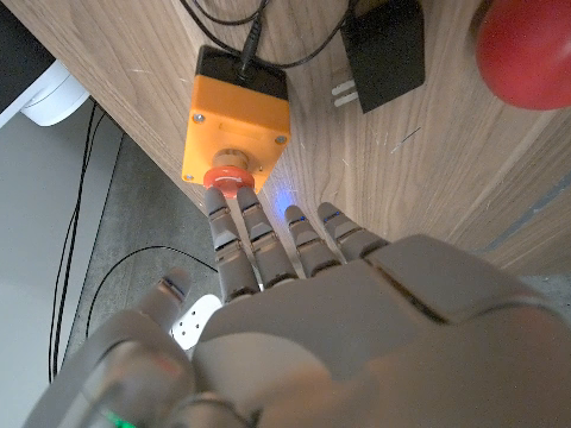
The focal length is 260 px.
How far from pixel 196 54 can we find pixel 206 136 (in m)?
0.066

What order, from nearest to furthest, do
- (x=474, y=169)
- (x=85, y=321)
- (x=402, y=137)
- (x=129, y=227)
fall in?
(x=402, y=137), (x=474, y=169), (x=85, y=321), (x=129, y=227)

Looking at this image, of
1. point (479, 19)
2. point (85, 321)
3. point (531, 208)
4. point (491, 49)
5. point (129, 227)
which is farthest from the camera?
point (129, 227)

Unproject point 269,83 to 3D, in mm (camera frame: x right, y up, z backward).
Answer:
(-14, 90, -202)

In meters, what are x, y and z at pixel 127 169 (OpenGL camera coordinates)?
(-0.774, 0.202, -1.206)

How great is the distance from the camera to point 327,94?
0.241 m

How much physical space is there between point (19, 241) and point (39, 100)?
28.63 inches

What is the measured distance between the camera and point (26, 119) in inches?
34.08

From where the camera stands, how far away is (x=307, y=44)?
20.2 centimetres

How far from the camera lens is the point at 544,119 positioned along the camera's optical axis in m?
0.290

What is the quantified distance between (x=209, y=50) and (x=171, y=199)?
1.007 meters

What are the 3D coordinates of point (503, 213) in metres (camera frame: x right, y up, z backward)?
(0.326, 0.000, -0.454)

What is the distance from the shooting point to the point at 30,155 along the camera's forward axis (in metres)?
0.861

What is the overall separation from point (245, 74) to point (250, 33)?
0.024 m

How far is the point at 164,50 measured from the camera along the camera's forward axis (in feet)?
0.631

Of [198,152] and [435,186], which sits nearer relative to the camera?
[198,152]

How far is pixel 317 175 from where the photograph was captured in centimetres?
33.9

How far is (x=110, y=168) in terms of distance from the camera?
47.14 inches

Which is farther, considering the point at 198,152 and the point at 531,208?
the point at 531,208

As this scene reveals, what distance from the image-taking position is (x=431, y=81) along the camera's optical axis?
0.788ft

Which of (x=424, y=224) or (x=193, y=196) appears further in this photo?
(x=424, y=224)

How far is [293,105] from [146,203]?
41.87 inches

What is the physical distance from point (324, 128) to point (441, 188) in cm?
20.5
